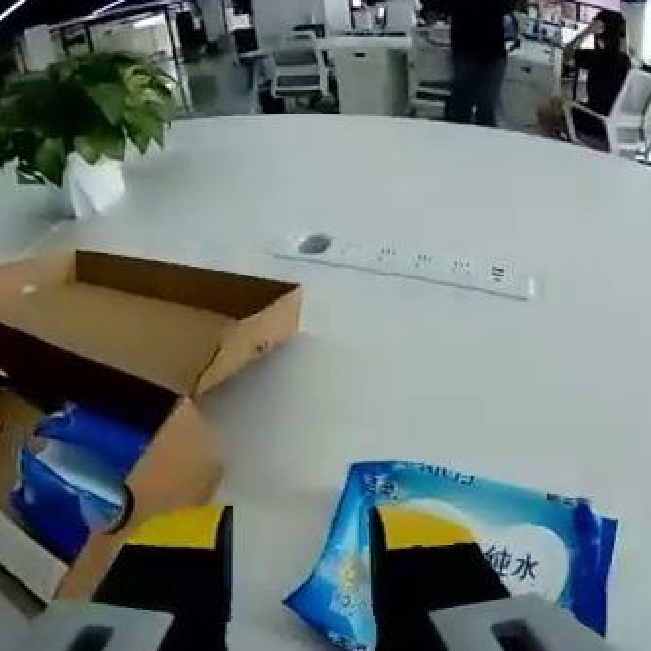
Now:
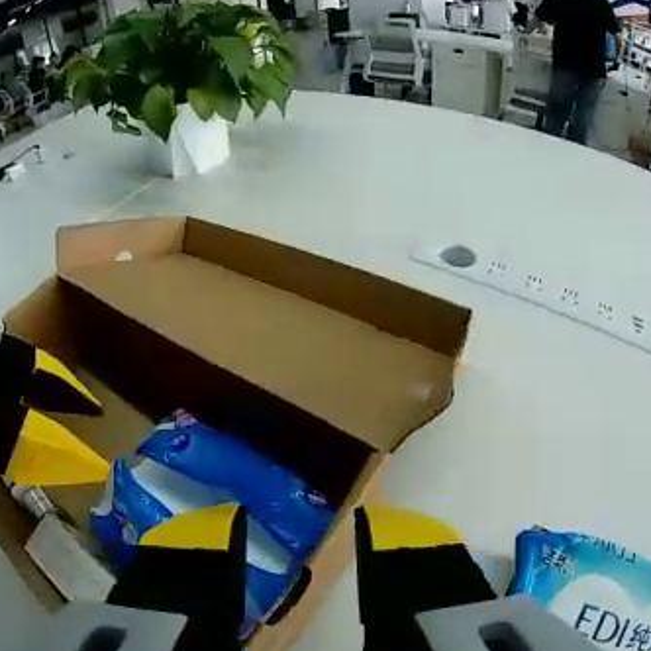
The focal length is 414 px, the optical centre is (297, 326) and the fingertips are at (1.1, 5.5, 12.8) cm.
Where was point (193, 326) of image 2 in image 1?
[78, 335]
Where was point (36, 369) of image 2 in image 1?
out of view
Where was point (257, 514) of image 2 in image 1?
[117, 465]
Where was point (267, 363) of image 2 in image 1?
[129, 353]
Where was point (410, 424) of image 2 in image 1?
[201, 371]
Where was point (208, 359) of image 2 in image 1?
[85, 356]
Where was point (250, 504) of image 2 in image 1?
[112, 458]
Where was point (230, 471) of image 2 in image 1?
[99, 435]
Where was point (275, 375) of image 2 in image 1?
[132, 360]
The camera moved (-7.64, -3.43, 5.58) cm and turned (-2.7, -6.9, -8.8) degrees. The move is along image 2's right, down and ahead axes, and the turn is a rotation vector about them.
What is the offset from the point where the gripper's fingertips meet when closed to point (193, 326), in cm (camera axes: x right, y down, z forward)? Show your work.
Match in image 1: (78, 335)
Lens distortion: too large to triangulate
Depth by eye: about 25.7 cm
Right of the camera = (x - centre x) * depth / focal length = (193 - 297) * 25.7 / 414 = -6.5 cm
Down from the camera = (y - centre y) * depth / focal length = (326 - 326) * 25.7 / 414 = 0.0 cm
From the fingertips = (right, down, depth) - fingertips = (-6.5, 0.0, 25.7) - (1.1, 5.5, 12.8) = (-7.6, -5.5, 12.9) cm
Would the fingertips close on that exact spot? no
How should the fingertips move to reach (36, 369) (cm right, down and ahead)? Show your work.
Match in image 1: out of view, so can't triangulate
Depth by eye: about 17.8 cm
Right of the camera: about -13.2 cm
Down from the camera: about 2.2 cm
From the fingertips = (right, down, depth) - fingertips = (-13.2, 2.2, 17.8) - (1.1, 5.5, 12.8) = (-14.3, -3.3, 5.0) cm
Would the fingertips close on that exact spot? no
